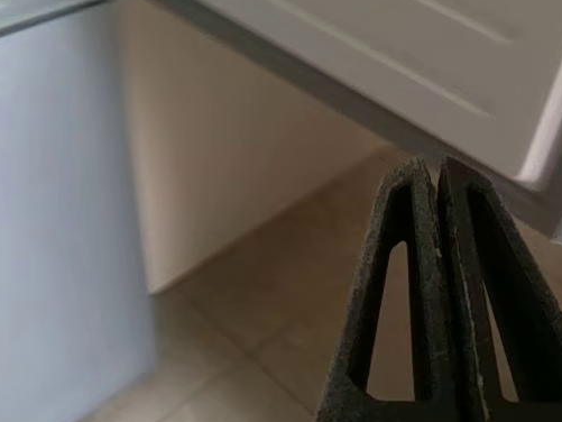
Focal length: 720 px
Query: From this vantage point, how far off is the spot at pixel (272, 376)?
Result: 132.8cm
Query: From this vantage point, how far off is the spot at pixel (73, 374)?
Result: 110.6cm
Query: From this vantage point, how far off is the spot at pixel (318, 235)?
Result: 155.2cm
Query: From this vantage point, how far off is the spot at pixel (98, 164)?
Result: 90.6cm
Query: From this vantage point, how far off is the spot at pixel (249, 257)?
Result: 150.0cm
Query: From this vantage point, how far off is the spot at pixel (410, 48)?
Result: 48.0cm
